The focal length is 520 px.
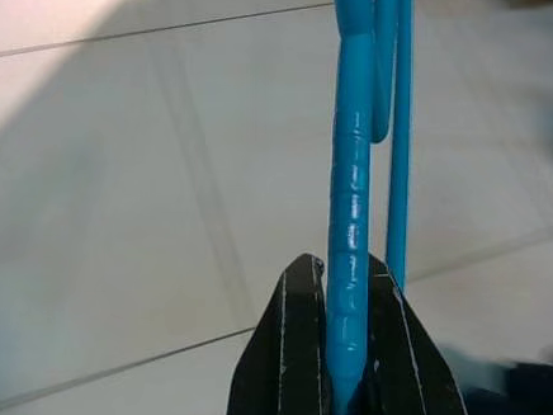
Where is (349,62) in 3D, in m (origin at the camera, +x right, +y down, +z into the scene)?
(0.012, -0.024, 0.083)

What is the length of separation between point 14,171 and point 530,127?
0.888 m

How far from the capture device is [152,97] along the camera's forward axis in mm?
855

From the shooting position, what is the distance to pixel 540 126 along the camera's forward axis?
926mm

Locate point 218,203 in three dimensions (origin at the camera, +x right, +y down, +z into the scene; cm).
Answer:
(-9.0, -0.7, 80.4)

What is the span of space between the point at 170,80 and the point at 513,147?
0.609 m

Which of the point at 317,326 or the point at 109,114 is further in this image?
the point at 109,114

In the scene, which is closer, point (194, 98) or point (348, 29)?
point (348, 29)

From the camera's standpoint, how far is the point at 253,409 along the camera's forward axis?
0.222ft

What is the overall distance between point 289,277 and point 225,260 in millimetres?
694

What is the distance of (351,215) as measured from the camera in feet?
0.248

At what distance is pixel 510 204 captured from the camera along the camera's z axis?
0.856 m

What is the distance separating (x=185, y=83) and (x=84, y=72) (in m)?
0.168

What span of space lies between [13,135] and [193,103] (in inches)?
11.36

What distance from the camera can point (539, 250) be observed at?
834 millimetres

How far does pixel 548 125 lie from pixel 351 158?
994mm

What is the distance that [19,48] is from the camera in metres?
0.861

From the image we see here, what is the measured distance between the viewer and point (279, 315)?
8.0cm

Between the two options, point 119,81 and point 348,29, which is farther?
point 119,81

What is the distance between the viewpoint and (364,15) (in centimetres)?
8.2

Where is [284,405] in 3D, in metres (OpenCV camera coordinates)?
(0.001, 0.025, 0.066)
